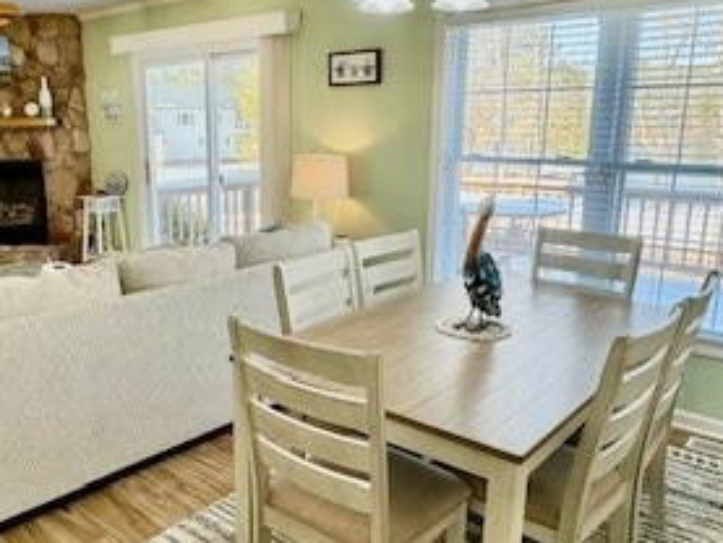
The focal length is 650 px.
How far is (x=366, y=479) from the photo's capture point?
1.47m

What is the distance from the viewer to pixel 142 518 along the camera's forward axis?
2289 mm

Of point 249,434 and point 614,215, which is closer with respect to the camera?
point 249,434

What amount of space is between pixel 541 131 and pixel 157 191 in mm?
3391

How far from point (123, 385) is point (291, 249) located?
3.38ft

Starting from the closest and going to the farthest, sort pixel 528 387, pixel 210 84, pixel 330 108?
pixel 528 387 < pixel 330 108 < pixel 210 84

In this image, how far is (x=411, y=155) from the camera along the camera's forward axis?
3900mm

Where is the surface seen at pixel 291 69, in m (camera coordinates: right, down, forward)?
(-0.51, -1.34, 4.29)

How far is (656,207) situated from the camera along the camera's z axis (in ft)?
10.6

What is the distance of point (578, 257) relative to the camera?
114 inches

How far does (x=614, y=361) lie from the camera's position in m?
1.46

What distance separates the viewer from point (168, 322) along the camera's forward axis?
2.49m

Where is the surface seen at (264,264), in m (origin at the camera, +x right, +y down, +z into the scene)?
(-0.47, -0.03, 2.91)

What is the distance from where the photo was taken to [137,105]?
5347mm

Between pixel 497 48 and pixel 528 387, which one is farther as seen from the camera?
pixel 497 48

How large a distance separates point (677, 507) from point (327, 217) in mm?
2560

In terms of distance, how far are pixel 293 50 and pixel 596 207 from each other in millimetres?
2152

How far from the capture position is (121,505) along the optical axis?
2361 millimetres

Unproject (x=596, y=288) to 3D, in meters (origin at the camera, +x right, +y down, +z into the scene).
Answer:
(0.92, 0.07, 2.83)

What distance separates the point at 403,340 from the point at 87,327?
1.12 meters

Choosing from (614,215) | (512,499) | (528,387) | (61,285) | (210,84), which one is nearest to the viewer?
(512,499)

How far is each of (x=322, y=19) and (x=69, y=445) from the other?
3.00 metres

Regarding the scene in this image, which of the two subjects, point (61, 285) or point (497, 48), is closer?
point (61, 285)
